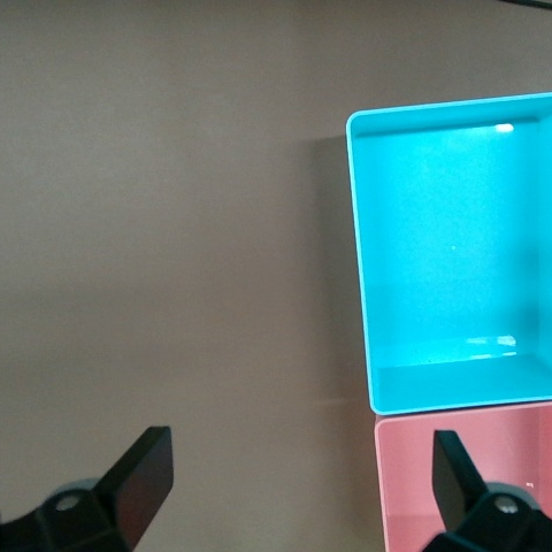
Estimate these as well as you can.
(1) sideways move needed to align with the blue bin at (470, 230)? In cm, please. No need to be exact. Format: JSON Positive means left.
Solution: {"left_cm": -18}
